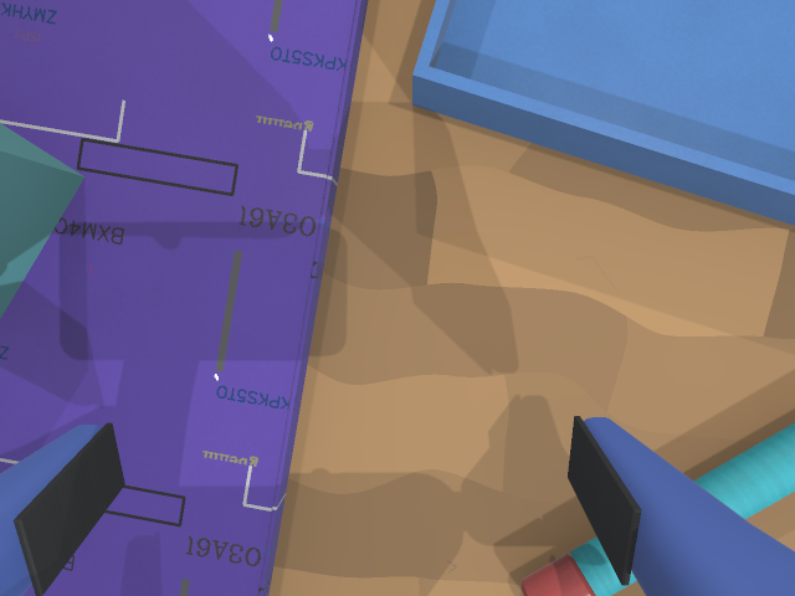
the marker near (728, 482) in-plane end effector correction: 3.4 inches right / 0.6 inches down
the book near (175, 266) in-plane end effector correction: 1.6 inches left / 1.3 inches up
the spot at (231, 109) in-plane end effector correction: 1.0 inches left / 2.6 inches up
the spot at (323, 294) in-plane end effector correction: 0.3 inches left / 0.9 inches up
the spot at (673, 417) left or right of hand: right
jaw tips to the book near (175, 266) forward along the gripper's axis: 1.0 inches
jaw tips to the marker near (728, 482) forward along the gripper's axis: 0.3 inches
